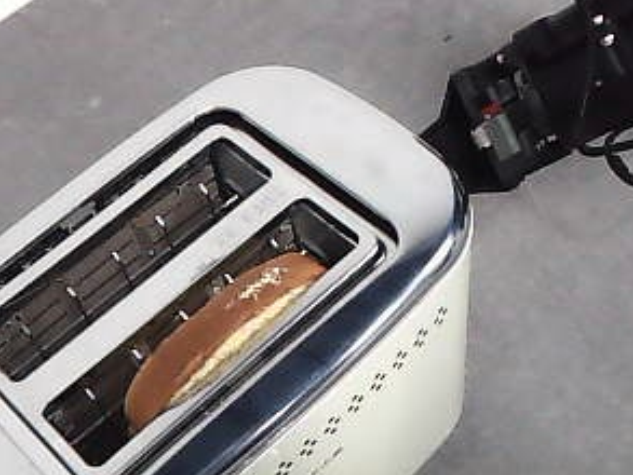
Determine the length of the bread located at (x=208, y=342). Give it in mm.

96

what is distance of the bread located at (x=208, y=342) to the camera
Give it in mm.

374

